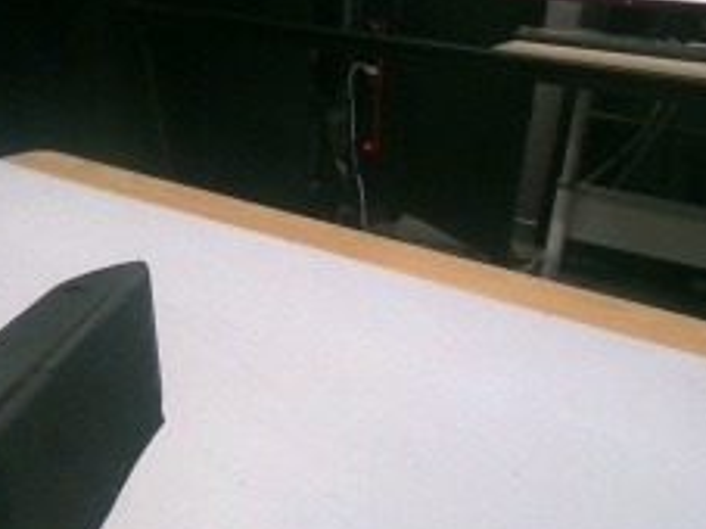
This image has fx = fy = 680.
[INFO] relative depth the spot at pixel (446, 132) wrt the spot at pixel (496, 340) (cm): 187.8
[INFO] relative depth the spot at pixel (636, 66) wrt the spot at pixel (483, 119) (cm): -105.0
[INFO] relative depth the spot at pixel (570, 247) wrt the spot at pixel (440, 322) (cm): 174.9
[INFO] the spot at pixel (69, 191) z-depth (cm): 60.0
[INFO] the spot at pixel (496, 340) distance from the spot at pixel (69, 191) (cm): 40.3
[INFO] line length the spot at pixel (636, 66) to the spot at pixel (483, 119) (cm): 106.0
